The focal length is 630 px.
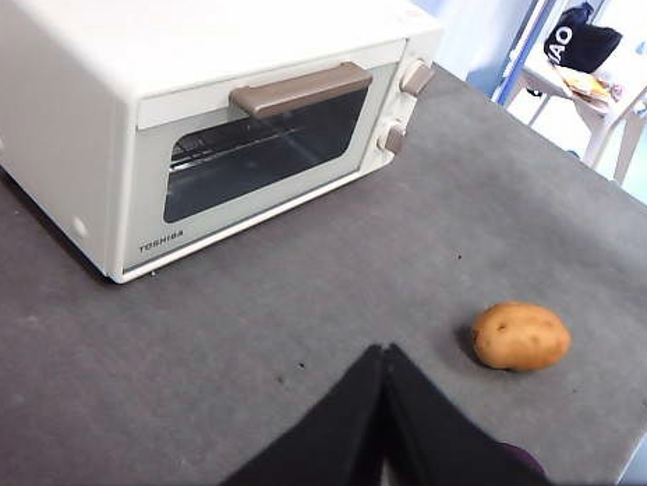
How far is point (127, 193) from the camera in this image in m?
0.457

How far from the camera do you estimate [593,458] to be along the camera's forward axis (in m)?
0.538

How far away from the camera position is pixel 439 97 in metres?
0.967

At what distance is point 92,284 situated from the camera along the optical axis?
546 millimetres

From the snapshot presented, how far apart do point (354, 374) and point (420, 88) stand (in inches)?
22.04

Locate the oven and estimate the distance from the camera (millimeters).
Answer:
(207, 83), 439 millimeters

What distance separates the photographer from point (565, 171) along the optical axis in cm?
90.1

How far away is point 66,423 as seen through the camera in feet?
1.494

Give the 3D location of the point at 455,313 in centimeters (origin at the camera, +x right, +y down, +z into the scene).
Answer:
(13.2, 7.1, 62.6)

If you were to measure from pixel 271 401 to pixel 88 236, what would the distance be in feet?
0.625

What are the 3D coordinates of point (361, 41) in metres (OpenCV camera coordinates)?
(0.033, -0.174, 0.545)

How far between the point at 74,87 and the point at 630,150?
215.4 cm

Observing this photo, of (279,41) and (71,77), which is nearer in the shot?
(71,77)

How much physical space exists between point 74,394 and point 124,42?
248mm

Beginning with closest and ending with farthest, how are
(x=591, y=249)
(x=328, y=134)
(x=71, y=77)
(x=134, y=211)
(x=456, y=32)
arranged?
(x=71, y=77) < (x=134, y=211) < (x=328, y=134) < (x=591, y=249) < (x=456, y=32)

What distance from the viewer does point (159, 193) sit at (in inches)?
18.93

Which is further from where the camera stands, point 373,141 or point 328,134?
point 373,141

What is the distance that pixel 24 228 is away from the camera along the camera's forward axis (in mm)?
573
